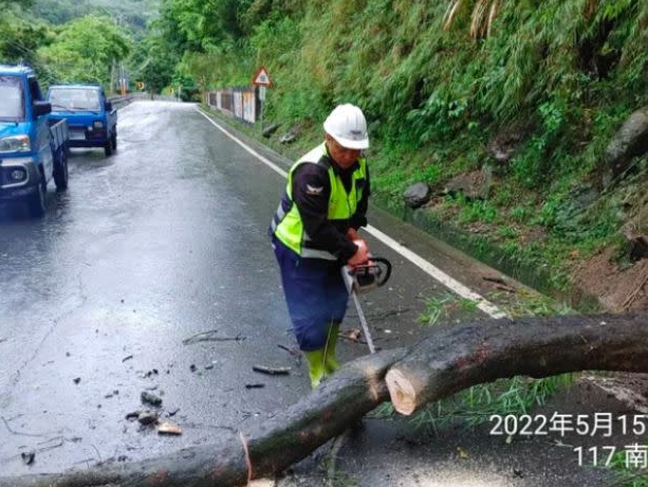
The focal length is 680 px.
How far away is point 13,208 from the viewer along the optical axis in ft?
33.8

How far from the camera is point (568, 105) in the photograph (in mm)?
8282

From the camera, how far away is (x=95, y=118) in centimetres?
1765

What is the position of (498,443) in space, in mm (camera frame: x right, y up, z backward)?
(967, -1105, -3704)

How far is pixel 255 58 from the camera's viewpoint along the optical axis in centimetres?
3482

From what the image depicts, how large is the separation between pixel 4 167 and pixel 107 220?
1432mm

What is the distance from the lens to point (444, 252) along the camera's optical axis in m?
8.15

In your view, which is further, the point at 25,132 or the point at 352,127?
the point at 25,132

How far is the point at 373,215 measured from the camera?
1060cm

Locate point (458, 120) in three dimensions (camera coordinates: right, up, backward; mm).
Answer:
(2200, 2016, -10998)

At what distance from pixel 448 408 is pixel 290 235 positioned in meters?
1.42

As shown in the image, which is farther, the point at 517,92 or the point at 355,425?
the point at 517,92

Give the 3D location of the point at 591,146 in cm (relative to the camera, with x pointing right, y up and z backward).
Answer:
(310, 112, -771)

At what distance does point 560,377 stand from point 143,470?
2591 mm

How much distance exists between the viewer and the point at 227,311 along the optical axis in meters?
5.88

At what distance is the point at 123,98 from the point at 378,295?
53.3 m

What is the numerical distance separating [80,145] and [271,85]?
9444 millimetres

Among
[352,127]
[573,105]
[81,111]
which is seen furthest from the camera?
[81,111]

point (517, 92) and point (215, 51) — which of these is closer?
point (517, 92)

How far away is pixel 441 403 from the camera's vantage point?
4.08 metres

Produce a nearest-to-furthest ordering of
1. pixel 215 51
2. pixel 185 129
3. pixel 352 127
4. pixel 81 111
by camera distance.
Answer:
pixel 352 127 < pixel 81 111 < pixel 185 129 < pixel 215 51

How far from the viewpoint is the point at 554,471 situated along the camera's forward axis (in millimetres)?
3432

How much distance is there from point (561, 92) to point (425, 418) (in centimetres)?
572
